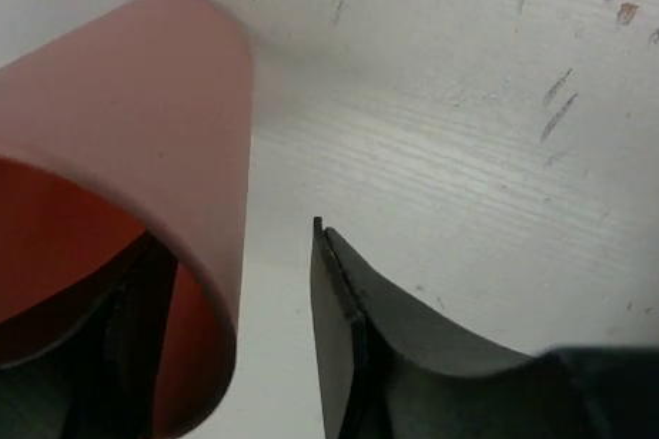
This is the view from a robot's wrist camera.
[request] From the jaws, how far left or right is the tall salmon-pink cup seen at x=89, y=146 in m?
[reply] Left by 0.020 metres.
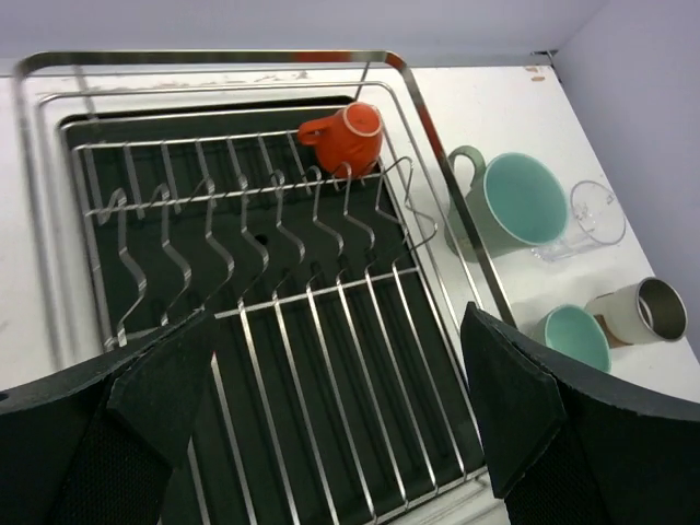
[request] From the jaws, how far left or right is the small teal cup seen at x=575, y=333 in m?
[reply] Right by 0.266 metres.
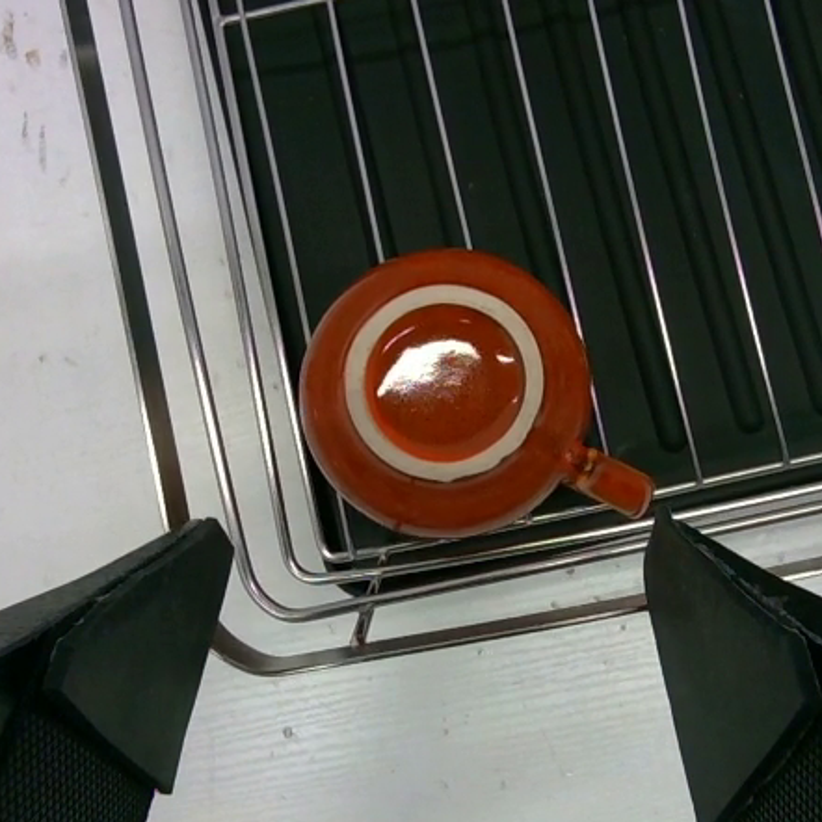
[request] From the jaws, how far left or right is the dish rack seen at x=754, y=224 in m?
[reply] Right by 0.117 metres.
